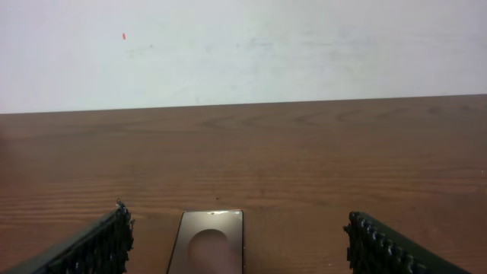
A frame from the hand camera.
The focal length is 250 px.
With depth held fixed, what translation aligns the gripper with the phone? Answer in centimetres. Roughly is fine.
left 4 / down 16
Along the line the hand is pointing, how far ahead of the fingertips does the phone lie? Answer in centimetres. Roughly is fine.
12
